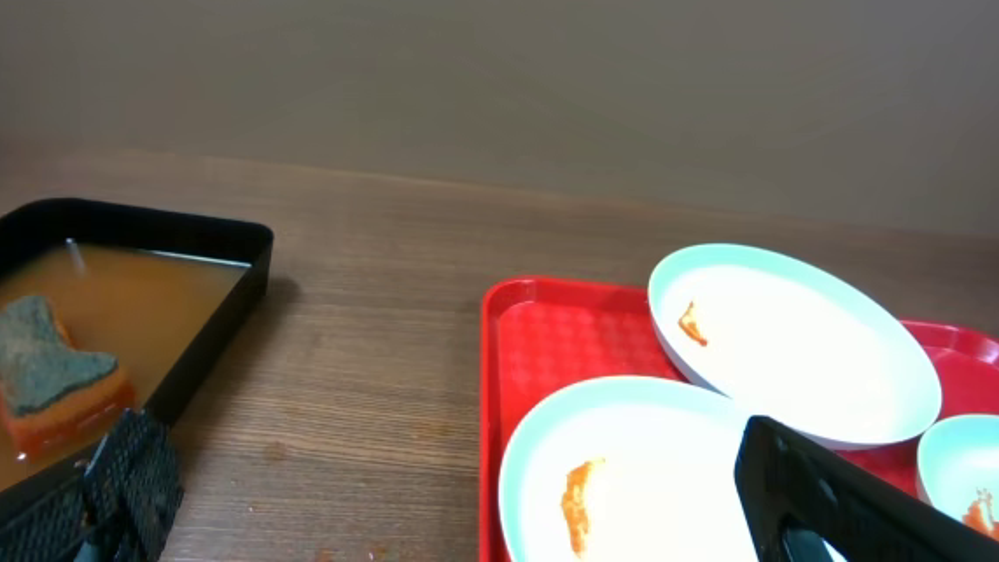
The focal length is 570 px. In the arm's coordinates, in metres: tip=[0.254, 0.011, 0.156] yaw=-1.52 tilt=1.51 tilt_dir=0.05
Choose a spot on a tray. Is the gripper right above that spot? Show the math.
Tray: at (529, 352)
Going straight down, the gripper lands: below the picture
Offset right in the picture: about 0.067 m
Offset up in the picture: about 0.228 m
Picture right, in the arm's axes = (cos(yaw), sin(yaw)) = (cos(-1.52), sin(-1.52)) = (0.051, -0.999)
Picture up, in the arm's axes = (-sin(yaw), cos(yaw)) = (0.999, 0.051)
Move = offset right * picture right + offset up * picture up = 0.067 * (0.051, -0.999) + 0.228 * (0.999, 0.051) = (0.231, -0.055) m
New position = tip + move = (0.254, 0.011) + (0.231, -0.055) = (0.485, -0.044) m
Length of the move = sqrt(0.231^2 + (-0.055)^2) = 0.237 m
Lined up (within 0.02 m)? 0.237 >= 0.02, so no
